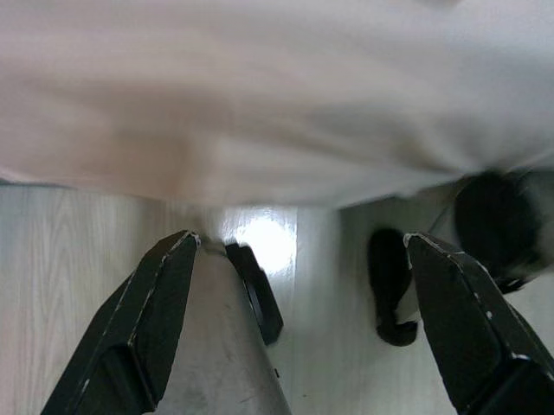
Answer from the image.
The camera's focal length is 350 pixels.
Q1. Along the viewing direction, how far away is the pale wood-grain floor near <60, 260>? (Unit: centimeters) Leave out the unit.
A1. 51.0

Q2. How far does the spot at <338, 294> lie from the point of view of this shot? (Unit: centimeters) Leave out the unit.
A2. 57.9

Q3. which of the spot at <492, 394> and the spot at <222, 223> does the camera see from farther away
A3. spot at <222, 223>

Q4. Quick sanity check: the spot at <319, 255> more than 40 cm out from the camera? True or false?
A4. true

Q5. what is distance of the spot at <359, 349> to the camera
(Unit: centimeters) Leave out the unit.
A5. 57.9

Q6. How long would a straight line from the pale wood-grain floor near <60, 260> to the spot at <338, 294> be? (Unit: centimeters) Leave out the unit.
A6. 42.7

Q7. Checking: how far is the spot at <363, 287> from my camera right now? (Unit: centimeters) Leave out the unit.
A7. 58.9

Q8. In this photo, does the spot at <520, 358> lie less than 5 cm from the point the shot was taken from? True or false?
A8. false

